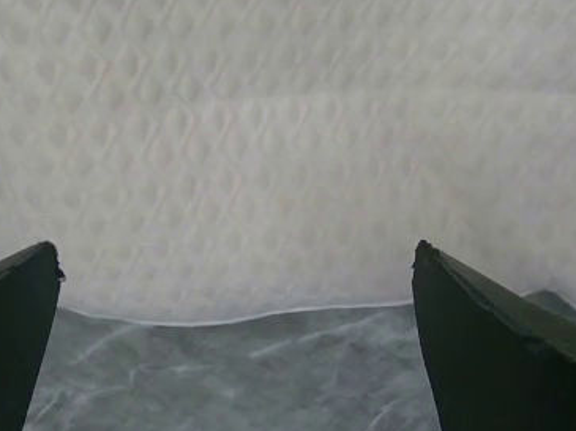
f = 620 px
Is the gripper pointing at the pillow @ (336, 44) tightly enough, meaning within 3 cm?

No

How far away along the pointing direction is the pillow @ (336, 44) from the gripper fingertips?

That'd be 12.6 cm.

